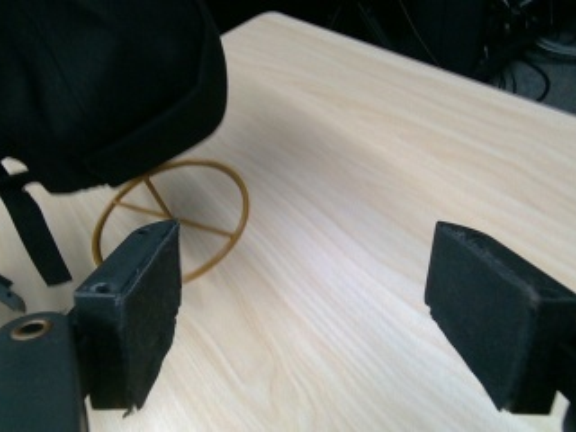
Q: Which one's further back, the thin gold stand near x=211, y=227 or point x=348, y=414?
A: the thin gold stand near x=211, y=227
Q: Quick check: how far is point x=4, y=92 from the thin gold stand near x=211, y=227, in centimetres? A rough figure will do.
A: 21 centimetres
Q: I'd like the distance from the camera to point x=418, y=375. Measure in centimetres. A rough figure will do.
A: 25 centimetres
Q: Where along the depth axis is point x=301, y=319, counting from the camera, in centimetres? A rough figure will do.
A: 29 centimetres
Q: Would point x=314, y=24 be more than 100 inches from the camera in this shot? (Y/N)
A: N
